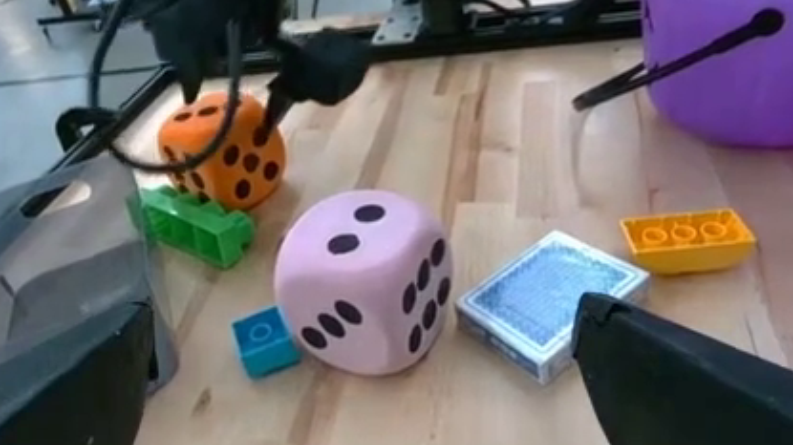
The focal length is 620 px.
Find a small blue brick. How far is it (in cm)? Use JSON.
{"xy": [262, 339], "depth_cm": 36.9}
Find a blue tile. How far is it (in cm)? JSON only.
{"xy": [551, 296], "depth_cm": 35.1}
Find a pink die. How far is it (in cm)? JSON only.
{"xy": [362, 283], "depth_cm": 30.3}
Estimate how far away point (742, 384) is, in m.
0.072
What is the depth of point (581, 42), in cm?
64.4
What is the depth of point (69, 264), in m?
0.522
